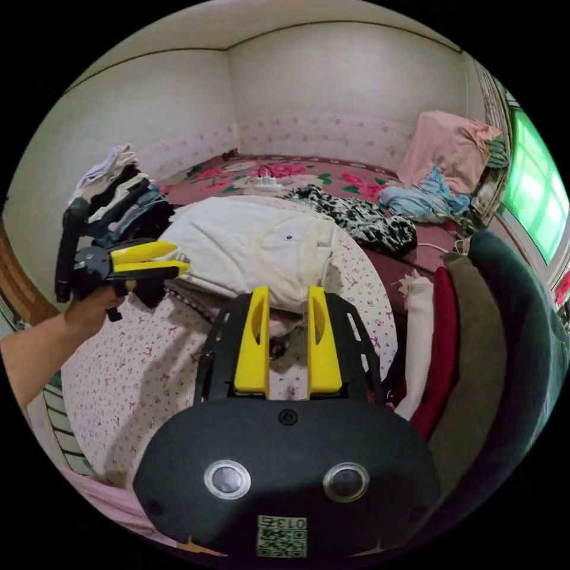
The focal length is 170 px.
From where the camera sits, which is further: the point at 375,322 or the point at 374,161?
the point at 374,161

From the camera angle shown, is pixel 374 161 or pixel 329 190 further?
pixel 374 161

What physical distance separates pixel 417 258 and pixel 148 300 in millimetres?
1089

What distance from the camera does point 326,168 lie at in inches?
61.84

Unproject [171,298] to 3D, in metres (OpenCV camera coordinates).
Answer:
(-0.367, 0.029, 0.470)

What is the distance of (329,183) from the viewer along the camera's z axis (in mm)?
1232

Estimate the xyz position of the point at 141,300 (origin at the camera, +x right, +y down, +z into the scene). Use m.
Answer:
(-0.481, 0.034, 0.437)

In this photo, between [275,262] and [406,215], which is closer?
[275,262]

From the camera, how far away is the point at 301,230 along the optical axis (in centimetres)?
37.4

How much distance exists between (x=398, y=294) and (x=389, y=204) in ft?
2.444

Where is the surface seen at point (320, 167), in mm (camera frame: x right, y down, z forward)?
(409, -1418, 1604)

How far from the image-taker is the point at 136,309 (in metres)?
0.455

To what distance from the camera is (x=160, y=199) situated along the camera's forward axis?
0.599 metres

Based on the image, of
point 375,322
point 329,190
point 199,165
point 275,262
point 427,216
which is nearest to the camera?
point 275,262

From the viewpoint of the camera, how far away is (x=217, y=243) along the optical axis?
358 mm

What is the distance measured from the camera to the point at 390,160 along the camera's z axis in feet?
4.884

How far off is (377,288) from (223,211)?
49.7 centimetres

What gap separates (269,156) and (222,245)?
2757 mm

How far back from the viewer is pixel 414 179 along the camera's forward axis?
3.407 feet

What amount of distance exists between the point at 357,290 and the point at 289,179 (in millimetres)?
1370

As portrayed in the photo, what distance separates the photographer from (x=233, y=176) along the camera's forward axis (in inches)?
62.71

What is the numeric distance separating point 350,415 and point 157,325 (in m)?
0.557

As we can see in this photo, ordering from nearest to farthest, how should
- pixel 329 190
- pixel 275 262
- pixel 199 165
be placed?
pixel 275 262 < pixel 329 190 < pixel 199 165
